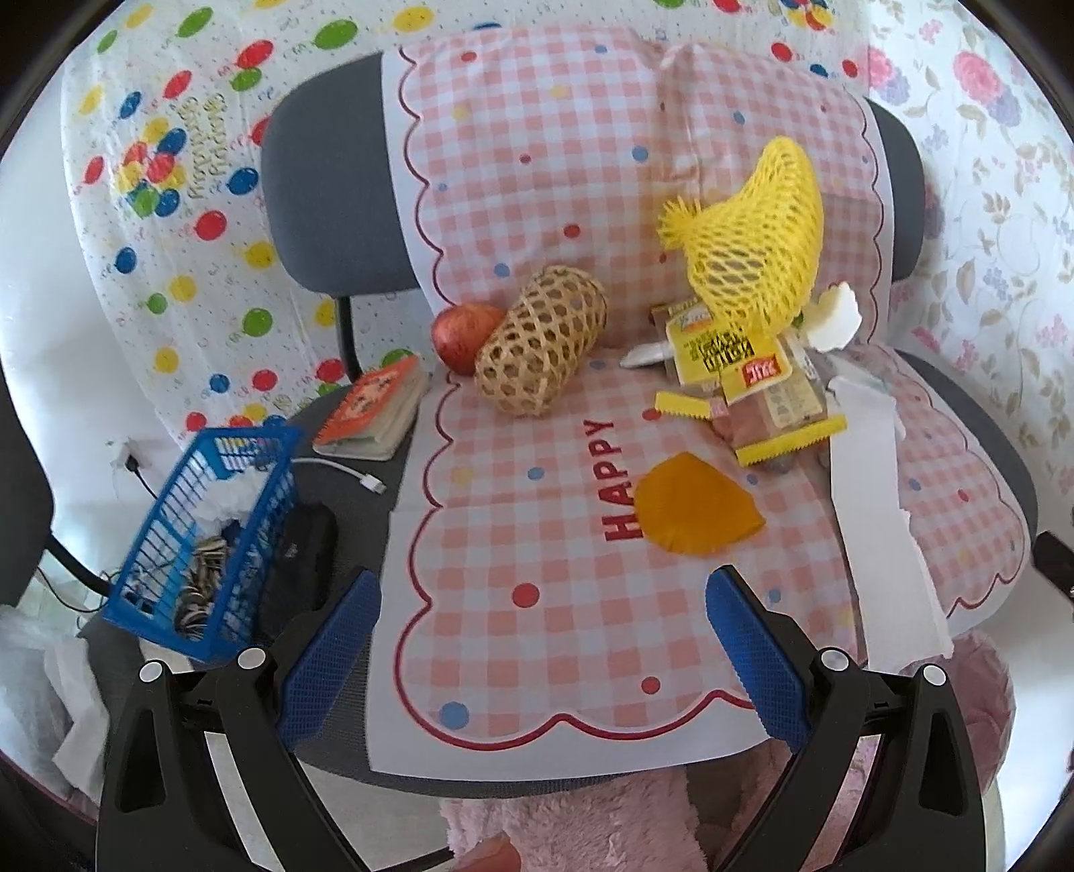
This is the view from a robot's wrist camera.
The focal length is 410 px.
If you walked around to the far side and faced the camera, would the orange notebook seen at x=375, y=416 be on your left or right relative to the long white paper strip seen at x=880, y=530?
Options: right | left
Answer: right
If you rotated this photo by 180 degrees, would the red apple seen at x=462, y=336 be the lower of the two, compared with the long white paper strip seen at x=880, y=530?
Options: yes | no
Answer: yes
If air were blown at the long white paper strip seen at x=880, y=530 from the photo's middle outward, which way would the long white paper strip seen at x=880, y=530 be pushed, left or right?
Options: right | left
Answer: right
